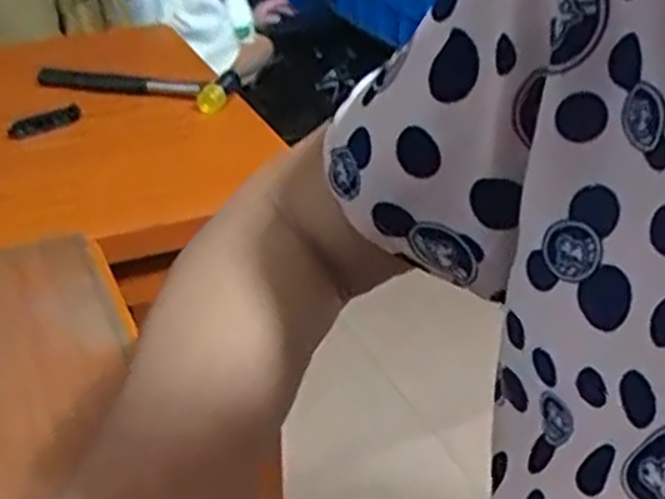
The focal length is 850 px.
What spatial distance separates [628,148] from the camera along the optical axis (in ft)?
0.843

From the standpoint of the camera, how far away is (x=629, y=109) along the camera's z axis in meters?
0.253

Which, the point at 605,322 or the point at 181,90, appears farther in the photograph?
the point at 181,90

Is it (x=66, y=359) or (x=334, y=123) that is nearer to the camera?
(x=334, y=123)

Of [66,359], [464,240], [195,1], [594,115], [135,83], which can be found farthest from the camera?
[195,1]

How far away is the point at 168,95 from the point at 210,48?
0.977 feet

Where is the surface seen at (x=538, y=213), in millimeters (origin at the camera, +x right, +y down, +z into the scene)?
(67, -12, 286)

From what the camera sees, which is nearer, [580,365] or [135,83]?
[580,365]

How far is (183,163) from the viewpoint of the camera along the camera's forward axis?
867 mm

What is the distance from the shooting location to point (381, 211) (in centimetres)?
34.8

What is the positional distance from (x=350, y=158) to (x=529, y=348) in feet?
0.343

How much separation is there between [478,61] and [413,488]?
1122 mm

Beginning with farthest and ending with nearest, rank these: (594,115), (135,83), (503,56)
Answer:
(135,83) → (503,56) → (594,115)

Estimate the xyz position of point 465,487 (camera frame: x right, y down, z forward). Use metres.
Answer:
(0.216, 0.386, 1.376)

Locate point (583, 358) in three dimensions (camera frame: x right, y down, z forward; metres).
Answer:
(0.080, 0.035, 0.276)

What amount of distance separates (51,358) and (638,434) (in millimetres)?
380

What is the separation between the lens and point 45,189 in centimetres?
73.6

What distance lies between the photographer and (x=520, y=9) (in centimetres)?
28.1

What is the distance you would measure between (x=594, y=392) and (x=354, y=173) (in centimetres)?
13.0

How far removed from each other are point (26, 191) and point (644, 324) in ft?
1.979

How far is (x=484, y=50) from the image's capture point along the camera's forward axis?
0.294m

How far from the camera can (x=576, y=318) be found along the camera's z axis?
27.8cm

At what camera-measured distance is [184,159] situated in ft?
2.845
